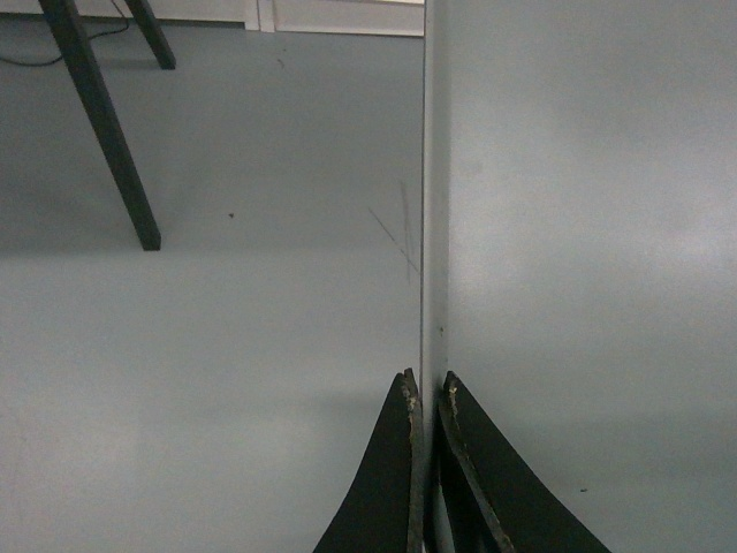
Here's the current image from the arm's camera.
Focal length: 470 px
(1) Between pixel (150, 466) and pixel (601, 180), which is at greater depth?
(A) pixel (601, 180)
(B) pixel (150, 466)
Solution: (B)
(2) Can you tell how far pixel (471, 281) is from the camera?
(A) 4.5 inches
(B) 2.5 inches
(C) 8.1 inches
(D) 14.5 inches
Solution: (A)
(3) depth of pixel (618, 226)
(A) 4.6 inches
(B) 9.8 inches
(C) 45.4 inches
(D) 21.1 inches
Solution: (A)
(4) Could you estimate how far pixel (575, 297) is from the camera?
(A) 4.4 inches
(B) 9.0 inches
(C) 6.3 inches
(D) 12.8 inches
Solution: (A)
(5) Depth to pixel (629, 332), please.
(A) 7.8 inches
(B) 4.5 inches
(C) 23.3 inches
(D) 13.5 inches
Solution: (B)
